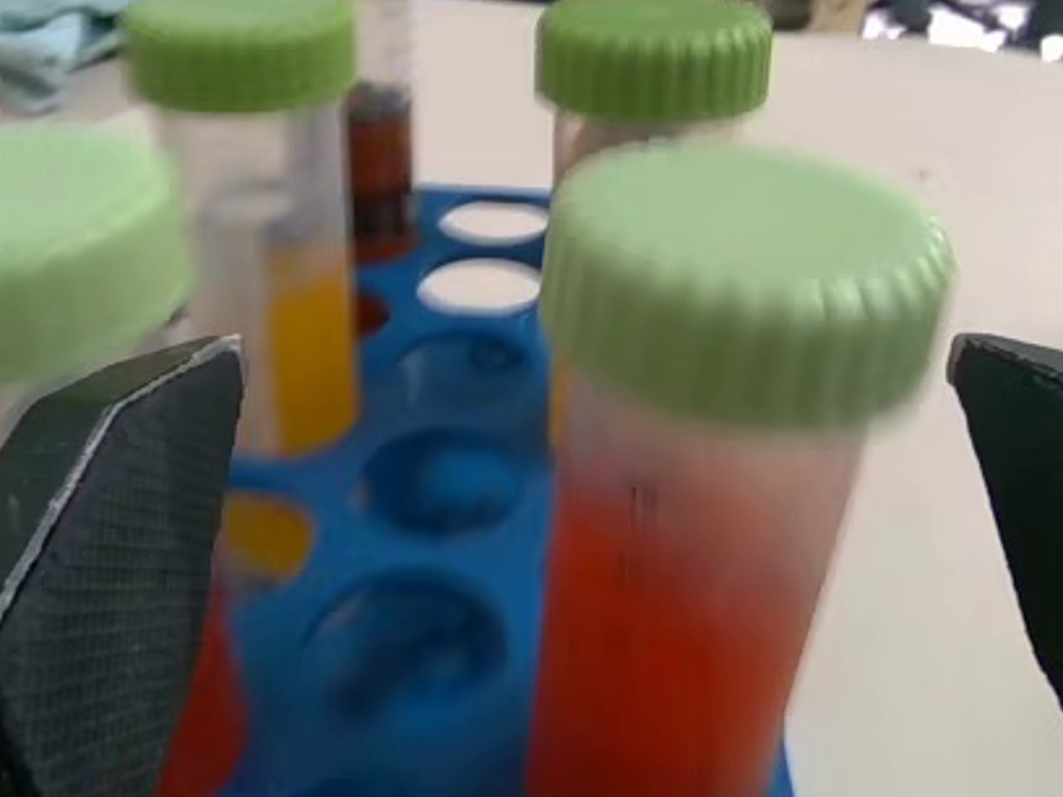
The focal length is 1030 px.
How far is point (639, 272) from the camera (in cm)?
8.4
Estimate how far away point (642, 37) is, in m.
0.148
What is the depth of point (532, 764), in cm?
12.0
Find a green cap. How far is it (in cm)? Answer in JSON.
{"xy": [725, 285], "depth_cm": 8.1}
